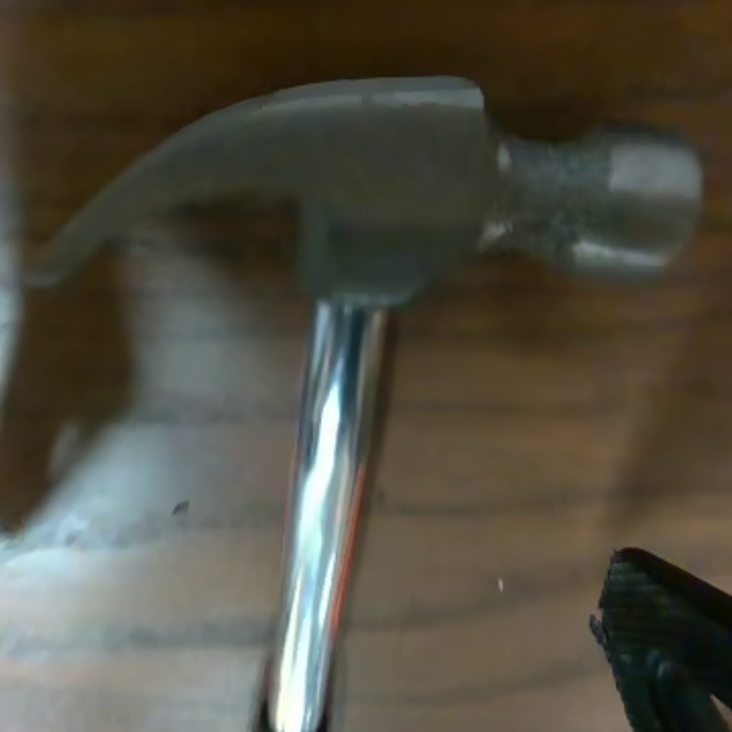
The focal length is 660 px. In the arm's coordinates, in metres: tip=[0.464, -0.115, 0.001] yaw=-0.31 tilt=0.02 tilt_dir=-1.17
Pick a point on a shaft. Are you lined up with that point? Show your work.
Shaft: at (324, 525)
Spot straight below the gripper: (277, 553)
Gap right in the picture ≈ 0.007 m
Gap up in the picture ≈ 0.008 m
Picture right, in the arm's axes = (cos(yaw), sin(yaw)) = (cos(-0.31), sin(-0.31)) = (0.952, -0.305)
Picture up, in the arm's axes = (-sin(yaw), cos(yaw)) = (0.305, 0.952)
Move = gap right × picture right + gap up × picture up = 0.007 × (0.952, -0.305) + 0.008 × (0.305, 0.952) = (0.009, 0.005) m
Target = tip + move = (0.464, -0.115) + (0.009, 0.005) = (0.473, -0.110) m
Distance to move = √(0.009² + 0.005²) = 0.010 m
Lined up (within 0.02 m)? 0.010 < 0.02, so yes
